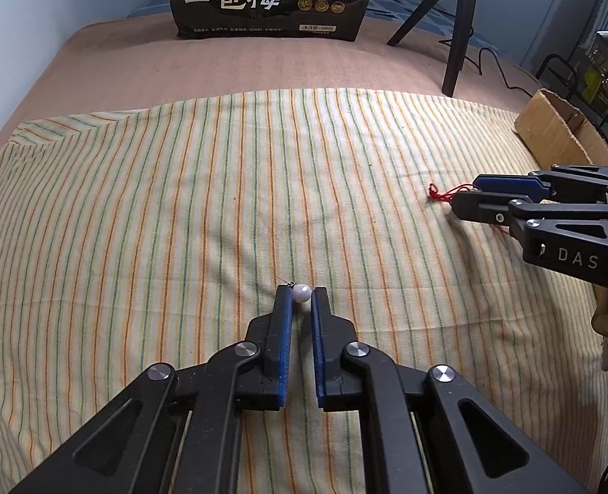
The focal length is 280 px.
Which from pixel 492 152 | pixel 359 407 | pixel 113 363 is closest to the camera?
pixel 359 407

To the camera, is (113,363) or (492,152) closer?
(113,363)

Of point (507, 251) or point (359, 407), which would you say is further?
point (507, 251)

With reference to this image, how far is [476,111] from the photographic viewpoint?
9.24 inches

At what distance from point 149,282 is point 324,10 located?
32.7 centimetres

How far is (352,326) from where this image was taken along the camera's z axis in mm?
96

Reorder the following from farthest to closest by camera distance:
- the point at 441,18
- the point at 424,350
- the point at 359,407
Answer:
the point at 441,18 → the point at 424,350 → the point at 359,407

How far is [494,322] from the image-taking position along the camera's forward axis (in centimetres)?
13.2

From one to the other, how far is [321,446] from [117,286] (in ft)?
0.40

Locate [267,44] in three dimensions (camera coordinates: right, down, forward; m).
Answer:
(-0.040, -0.223, 0.247)

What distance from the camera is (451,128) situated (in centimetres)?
20.9

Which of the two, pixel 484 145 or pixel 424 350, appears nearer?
pixel 424 350

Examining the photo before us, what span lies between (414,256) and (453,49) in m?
0.26

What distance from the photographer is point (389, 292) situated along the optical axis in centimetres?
13.5

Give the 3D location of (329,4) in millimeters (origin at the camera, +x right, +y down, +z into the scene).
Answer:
(31, -276, 229)

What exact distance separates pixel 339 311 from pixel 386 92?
0.654 ft

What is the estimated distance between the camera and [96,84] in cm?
18.8

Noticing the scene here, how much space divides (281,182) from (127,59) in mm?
260

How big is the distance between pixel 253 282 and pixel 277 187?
5.7 cm

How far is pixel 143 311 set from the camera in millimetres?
114

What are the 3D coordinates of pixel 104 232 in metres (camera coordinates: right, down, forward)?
(-0.110, -0.006, 0.126)

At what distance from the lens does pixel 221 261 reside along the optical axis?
131mm

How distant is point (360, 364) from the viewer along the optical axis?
7.2 cm
